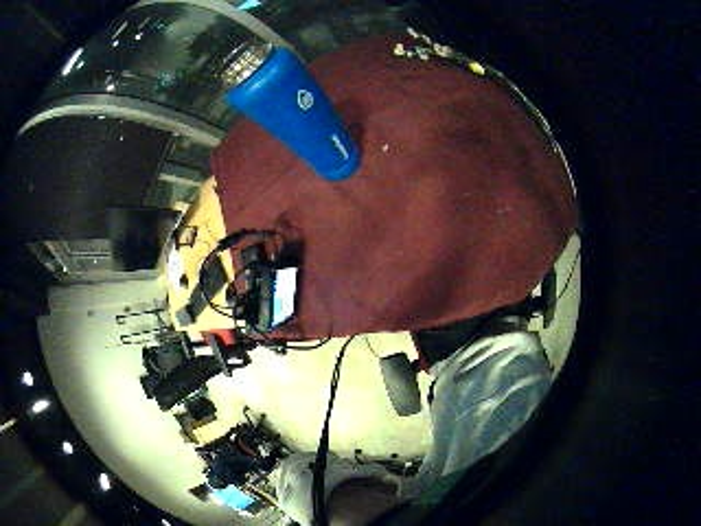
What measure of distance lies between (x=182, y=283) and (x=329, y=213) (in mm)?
1084

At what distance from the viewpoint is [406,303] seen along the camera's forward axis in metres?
0.268

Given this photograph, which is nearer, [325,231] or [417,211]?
[417,211]

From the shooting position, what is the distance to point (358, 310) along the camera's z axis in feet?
1.039

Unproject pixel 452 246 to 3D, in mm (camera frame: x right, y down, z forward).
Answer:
(256, -36, 223)

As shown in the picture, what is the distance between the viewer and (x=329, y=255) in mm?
348

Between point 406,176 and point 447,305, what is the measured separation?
24.3 cm

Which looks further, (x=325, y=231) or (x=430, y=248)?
(x=325, y=231)

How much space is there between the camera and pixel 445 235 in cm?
22.9

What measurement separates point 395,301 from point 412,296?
0.033 m

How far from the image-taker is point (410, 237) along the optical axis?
26.4 centimetres

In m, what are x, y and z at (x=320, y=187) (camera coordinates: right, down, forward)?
(0.045, -0.178, 0.352)

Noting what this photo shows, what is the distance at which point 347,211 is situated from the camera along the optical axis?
324 millimetres

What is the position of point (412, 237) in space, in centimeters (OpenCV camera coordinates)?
(19.6, -5.3, 26.1)

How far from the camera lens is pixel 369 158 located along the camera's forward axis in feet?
0.957

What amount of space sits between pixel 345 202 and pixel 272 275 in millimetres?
202

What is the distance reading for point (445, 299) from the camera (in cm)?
23.0

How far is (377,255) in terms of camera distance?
296 mm

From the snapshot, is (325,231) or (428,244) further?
(325,231)

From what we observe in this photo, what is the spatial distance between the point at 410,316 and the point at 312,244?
0.243 meters

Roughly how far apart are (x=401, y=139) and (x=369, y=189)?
135 millimetres
